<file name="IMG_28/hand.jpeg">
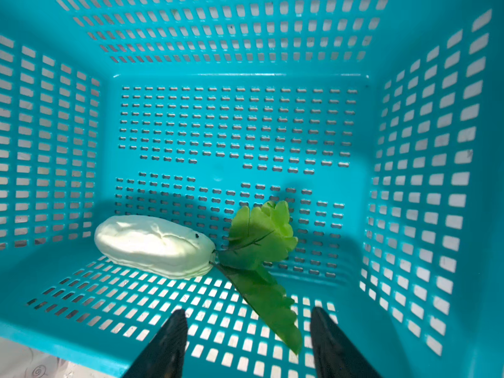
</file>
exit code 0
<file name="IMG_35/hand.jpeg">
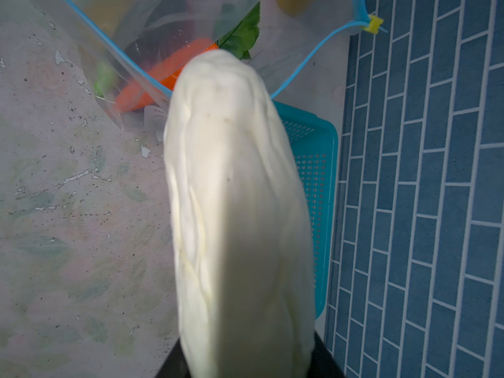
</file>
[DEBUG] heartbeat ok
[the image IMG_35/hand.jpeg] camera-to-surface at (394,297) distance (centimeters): 48.5
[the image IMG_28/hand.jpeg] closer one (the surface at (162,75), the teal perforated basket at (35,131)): teal perforated basket at (35,131)
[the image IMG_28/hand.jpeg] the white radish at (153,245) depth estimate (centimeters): 19.1
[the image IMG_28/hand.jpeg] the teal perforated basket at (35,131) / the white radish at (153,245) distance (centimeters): 14.6
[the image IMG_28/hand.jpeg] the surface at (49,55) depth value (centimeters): 19.7
